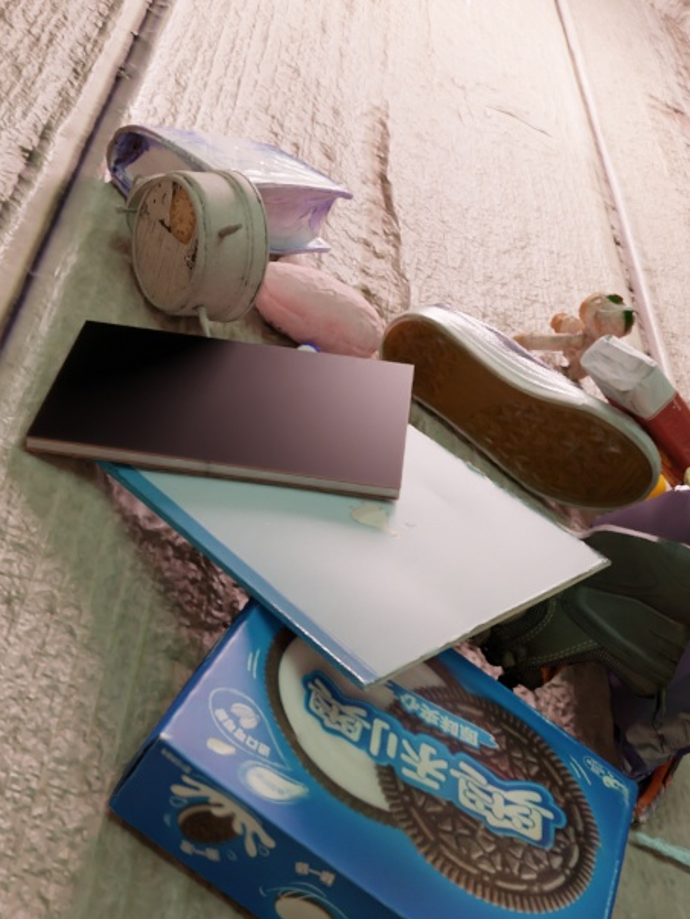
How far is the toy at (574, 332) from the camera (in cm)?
121.1
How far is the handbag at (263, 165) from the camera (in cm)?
107.5
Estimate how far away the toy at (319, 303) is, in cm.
103.5
